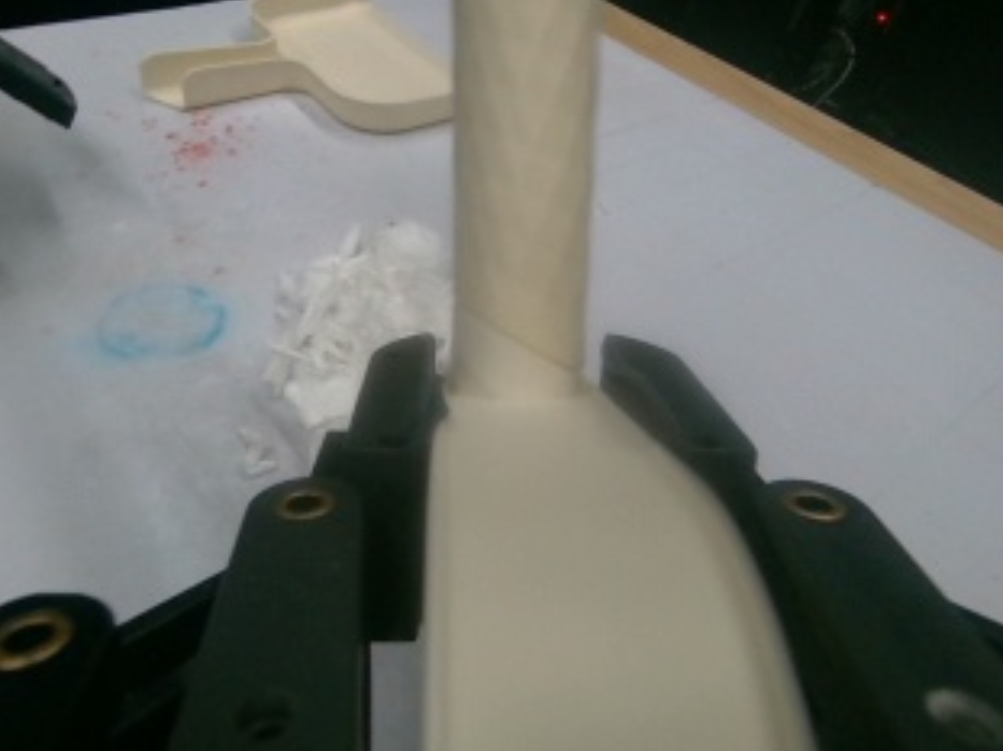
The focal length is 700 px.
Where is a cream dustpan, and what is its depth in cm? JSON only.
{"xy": [333, 53], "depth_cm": 45.6}
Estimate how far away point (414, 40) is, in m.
0.471
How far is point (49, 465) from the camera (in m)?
0.230
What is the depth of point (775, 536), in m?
0.067
